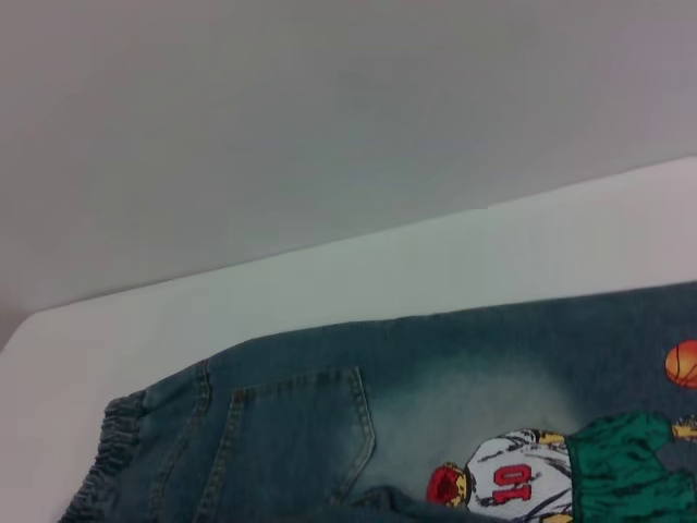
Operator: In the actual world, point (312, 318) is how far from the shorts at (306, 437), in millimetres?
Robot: It's about 118 mm.
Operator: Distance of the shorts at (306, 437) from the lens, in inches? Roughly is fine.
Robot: Around 17 in.
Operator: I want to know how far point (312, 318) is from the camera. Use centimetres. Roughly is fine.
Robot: Looks like 53 cm.
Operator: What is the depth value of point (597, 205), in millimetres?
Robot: I'd say 449 mm.
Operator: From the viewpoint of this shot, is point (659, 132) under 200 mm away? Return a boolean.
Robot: false
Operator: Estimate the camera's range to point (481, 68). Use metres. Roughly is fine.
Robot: It's 0.42 m away.
